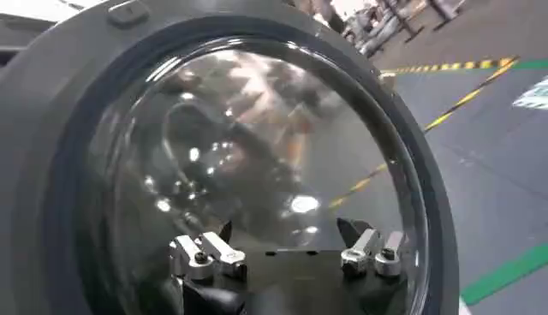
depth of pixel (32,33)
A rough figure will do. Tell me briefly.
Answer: Depth: 45 cm.
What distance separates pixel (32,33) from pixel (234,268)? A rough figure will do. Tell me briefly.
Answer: It comes to 54 cm.
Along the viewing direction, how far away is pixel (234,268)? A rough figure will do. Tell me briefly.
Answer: It's about 14 cm away.
